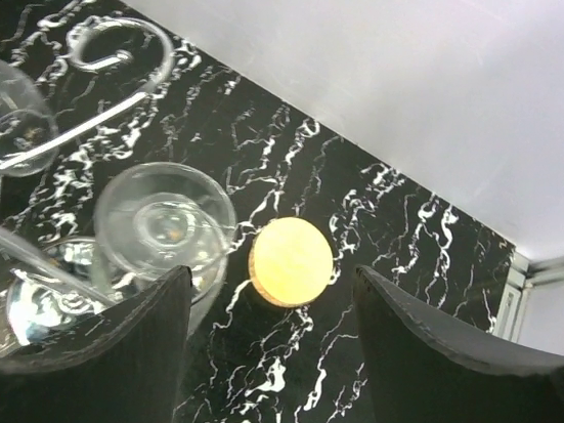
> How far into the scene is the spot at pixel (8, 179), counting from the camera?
Close to 47.5 centimetres.
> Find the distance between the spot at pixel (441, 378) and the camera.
Somewhere near 7.0 centimetres.
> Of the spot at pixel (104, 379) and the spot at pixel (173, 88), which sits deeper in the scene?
Farther: the spot at pixel (173, 88)
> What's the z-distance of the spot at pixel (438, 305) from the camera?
Roughly 56.7 centimetres.
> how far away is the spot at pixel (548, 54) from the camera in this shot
It's about 38.6 centimetres away.
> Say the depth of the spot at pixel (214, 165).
Its depth is about 55.1 centimetres.
